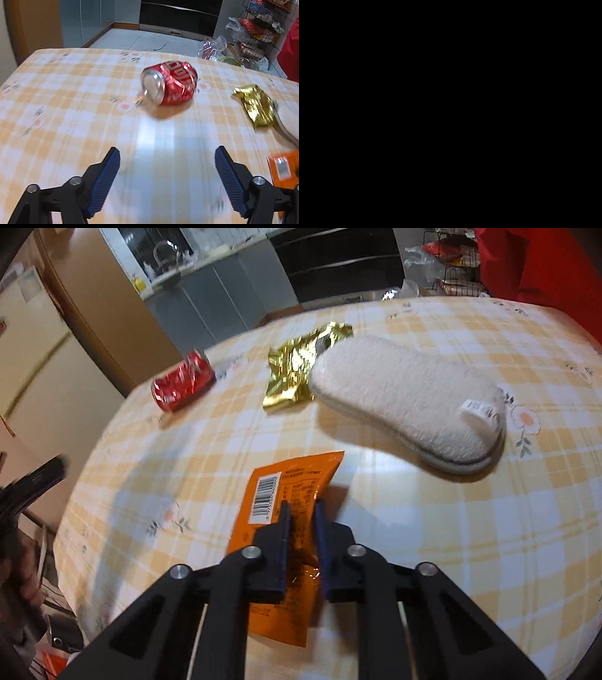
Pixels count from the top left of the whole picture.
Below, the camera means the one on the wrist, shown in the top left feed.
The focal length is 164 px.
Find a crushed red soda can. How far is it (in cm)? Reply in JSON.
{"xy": [170, 83], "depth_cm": 27.4}
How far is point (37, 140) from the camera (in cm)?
19.9
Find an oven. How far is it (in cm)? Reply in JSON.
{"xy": [184, 3], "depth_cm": 156.8}
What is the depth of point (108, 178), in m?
0.088
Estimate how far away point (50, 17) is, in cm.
64.0
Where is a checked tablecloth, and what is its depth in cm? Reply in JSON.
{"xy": [61, 114], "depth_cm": 24.4}
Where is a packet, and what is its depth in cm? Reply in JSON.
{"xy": [286, 167], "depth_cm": 21.4}
